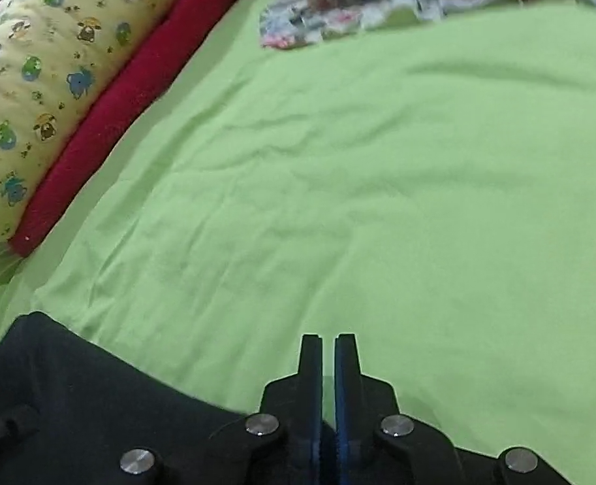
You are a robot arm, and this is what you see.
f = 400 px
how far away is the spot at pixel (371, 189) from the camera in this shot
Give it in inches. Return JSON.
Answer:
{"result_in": 7}
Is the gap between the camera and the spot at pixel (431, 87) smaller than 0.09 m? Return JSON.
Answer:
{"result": false}
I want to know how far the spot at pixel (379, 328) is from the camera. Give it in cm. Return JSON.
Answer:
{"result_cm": 15}
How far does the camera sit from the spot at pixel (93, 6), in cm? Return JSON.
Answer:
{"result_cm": 33}
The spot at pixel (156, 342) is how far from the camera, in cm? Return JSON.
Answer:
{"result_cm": 20}
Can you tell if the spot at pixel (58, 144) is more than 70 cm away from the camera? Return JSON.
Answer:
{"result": false}
